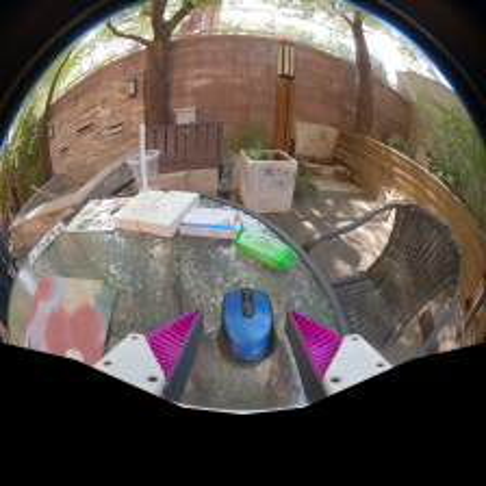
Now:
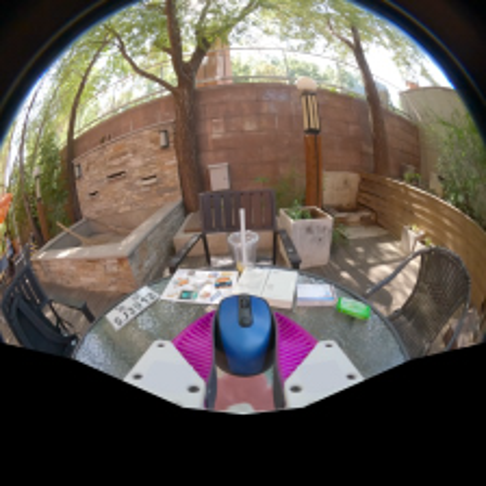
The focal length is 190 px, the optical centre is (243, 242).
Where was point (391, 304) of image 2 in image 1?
[358, 265]
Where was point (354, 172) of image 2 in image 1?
[333, 127]
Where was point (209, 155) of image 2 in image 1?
[177, 100]
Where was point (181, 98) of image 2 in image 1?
[154, 50]
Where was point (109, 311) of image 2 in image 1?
[32, 249]
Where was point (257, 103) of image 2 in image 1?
[234, 52]
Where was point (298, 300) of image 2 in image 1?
[182, 226]
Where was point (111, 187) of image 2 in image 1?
[80, 140]
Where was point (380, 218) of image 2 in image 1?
[357, 175]
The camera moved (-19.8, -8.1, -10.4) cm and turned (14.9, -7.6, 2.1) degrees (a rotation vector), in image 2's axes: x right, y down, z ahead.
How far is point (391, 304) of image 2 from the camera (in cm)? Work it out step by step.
Same point in image 1: (358, 265)
Lens distortion: too large to triangulate
Depth by eye ≈ 117.8 cm
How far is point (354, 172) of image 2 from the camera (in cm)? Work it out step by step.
Same point in image 1: (333, 127)
Lens distortion: too large to triangulate
Depth by eye ≈ 303.1 cm
